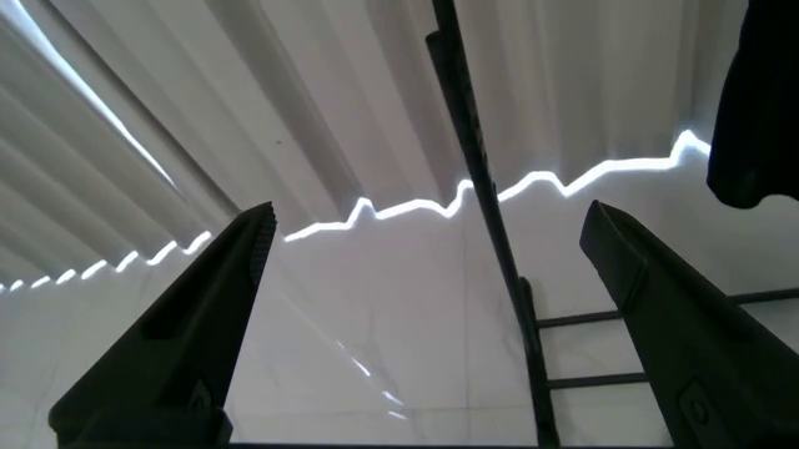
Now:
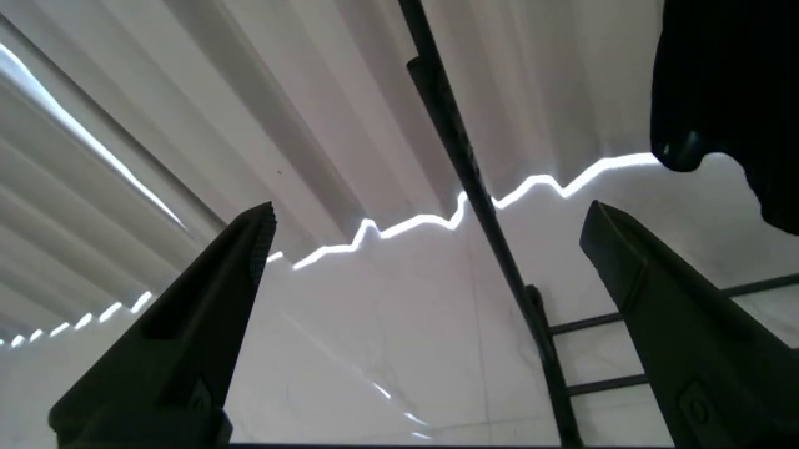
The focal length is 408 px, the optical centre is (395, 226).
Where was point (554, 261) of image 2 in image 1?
[548, 256]
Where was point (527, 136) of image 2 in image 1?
[533, 129]
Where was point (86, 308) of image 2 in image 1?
[69, 264]
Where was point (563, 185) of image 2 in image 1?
[565, 183]
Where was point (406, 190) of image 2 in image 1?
[406, 172]
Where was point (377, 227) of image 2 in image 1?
[373, 207]
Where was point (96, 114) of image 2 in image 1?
[95, 64]
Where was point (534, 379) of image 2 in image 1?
[517, 371]
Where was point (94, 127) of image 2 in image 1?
[91, 78]
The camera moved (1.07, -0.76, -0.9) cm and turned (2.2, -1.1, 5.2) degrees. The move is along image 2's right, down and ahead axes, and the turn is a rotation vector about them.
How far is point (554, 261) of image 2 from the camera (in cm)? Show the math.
Match in image 1: (548, 256)
Lens distortion: small
Without the rotation = (548, 256) rotated by (-2.2, 1.1, -5.2) degrees = (560, 258)
Parallax in x = 560 - 554 = 6 px, too small to triangulate
Depth by eye: about 103.3 cm
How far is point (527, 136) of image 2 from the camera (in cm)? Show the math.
Match in image 1: (533, 129)
Lens distortion: small
Without the rotation = (533, 129) rotated by (-2.2, 1.1, -5.2) degrees = (532, 132)
Parallax in x = 532 - 527 = 5 px, too small to triangulate
Depth by eye: about 110.5 cm
